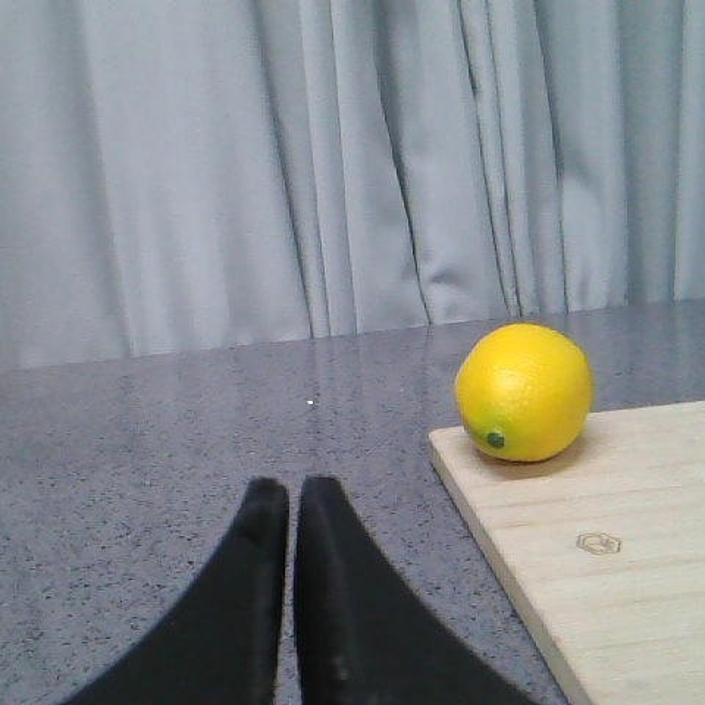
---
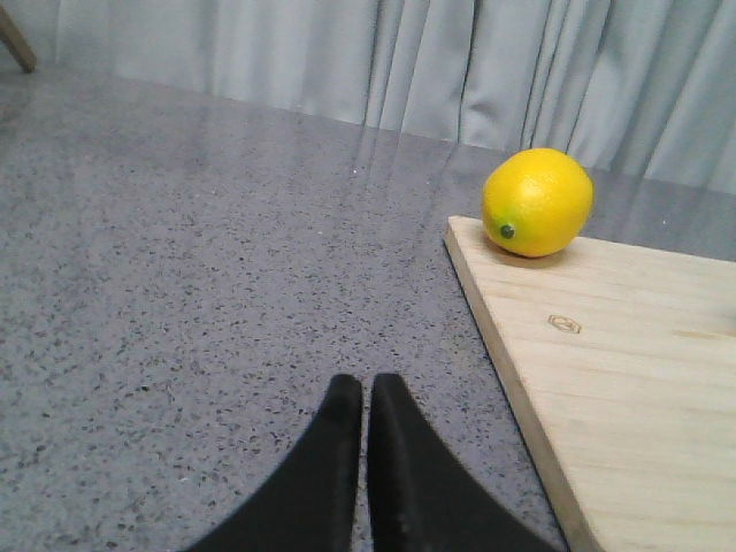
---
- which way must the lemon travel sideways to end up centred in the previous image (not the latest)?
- Left
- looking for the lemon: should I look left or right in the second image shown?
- Right
